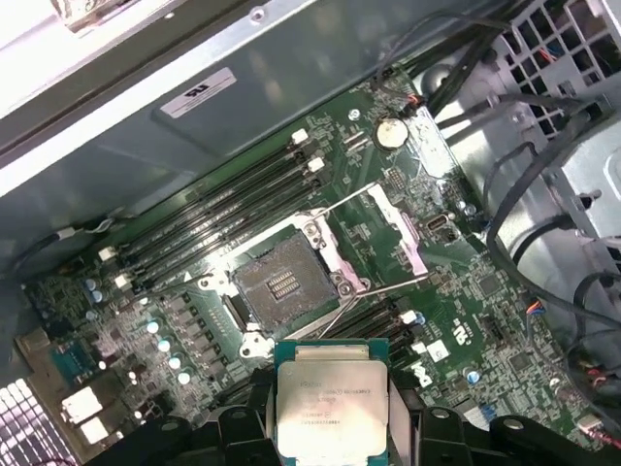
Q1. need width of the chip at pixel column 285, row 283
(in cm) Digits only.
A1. 5.8

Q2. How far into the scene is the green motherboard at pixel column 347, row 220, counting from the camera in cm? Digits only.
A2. 26.4

